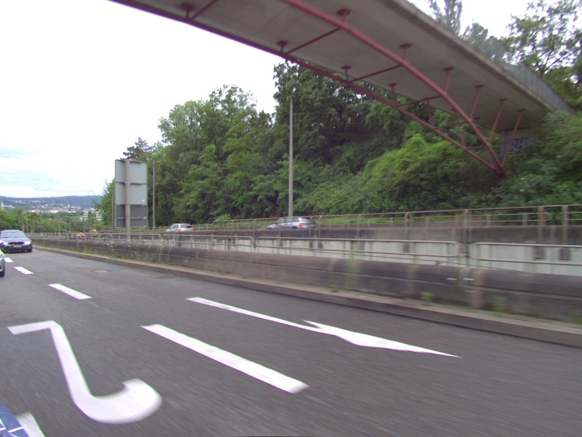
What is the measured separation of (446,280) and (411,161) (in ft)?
70.5

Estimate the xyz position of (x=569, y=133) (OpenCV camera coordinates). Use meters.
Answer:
(15.32, -4.56, 20.72)

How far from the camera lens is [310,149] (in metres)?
36.7

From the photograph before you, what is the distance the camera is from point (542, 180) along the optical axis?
2015 cm

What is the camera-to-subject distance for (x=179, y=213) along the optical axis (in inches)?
2006

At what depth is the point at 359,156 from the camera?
36431 mm

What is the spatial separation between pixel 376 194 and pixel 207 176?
22.7 m

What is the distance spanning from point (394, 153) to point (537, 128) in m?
9.56

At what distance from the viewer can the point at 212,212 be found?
44563 millimetres

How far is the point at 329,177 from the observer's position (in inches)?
1411

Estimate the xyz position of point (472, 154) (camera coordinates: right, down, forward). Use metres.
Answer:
(11.78, -4.02, 24.17)

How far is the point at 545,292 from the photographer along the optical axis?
206 inches

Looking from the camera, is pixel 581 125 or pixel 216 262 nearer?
pixel 216 262

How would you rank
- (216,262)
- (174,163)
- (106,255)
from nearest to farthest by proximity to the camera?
(216,262)
(106,255)
(174,163)

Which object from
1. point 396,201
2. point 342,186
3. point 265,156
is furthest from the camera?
point 265,156

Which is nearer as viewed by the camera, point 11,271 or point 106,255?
point 11,271

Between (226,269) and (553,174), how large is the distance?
763 inches

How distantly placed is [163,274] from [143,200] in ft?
22.2

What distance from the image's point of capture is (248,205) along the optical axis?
40397 millimetres

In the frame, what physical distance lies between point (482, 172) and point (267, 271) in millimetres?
20153

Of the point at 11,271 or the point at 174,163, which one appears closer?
the point at 11,271

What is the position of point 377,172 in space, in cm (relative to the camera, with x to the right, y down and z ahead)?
(683, -359, 2937)

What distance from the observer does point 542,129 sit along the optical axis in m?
22.4
